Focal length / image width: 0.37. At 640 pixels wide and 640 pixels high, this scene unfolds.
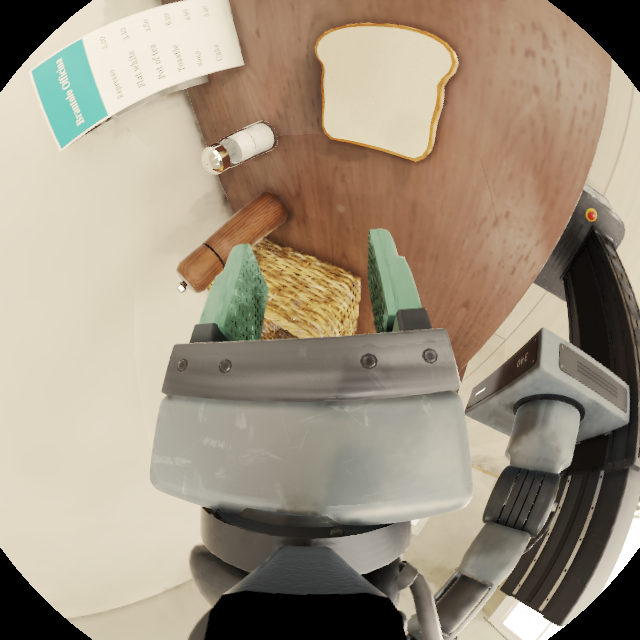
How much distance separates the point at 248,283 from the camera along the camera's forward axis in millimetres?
112

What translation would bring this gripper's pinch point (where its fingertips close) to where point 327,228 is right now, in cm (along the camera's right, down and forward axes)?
(1.4, -8.7, 16.4)

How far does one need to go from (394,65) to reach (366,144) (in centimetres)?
7.7

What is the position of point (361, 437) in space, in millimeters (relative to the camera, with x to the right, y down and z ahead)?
(10, 28, 52)

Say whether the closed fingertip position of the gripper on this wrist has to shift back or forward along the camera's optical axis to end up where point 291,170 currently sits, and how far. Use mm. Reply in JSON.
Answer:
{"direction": "forward", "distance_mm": 115}

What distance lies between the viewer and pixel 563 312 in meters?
0.821

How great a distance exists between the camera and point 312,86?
14.1cm

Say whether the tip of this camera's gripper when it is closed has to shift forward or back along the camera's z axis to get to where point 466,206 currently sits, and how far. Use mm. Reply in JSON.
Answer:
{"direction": "forward", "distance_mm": 35}

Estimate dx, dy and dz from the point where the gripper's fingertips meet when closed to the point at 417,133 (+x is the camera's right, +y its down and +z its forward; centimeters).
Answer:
(7.8, -10.9, 0.2)

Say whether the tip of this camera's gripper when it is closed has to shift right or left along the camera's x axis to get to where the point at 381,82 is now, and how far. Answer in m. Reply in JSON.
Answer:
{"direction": "right", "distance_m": 0.049}

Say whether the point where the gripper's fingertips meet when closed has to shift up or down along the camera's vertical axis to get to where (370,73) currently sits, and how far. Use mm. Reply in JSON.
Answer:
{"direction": "up", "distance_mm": 150}

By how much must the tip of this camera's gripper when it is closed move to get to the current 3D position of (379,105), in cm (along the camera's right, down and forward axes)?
(5.0, -13.2, -0.3)

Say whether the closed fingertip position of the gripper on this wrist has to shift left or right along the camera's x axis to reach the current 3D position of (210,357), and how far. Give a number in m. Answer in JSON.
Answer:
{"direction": "left", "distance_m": 0.032}

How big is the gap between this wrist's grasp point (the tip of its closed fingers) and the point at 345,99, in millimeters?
149

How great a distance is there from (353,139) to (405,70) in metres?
0.080

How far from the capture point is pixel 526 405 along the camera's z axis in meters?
0.279

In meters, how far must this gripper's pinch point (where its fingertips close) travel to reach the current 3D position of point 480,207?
0.158

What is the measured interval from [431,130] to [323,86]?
0.097 metres

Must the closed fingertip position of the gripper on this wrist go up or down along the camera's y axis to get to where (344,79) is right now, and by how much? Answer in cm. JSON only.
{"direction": "up", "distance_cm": 15.7}

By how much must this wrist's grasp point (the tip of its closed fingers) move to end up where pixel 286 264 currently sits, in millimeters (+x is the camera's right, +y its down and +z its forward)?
(-45, -49, 209)
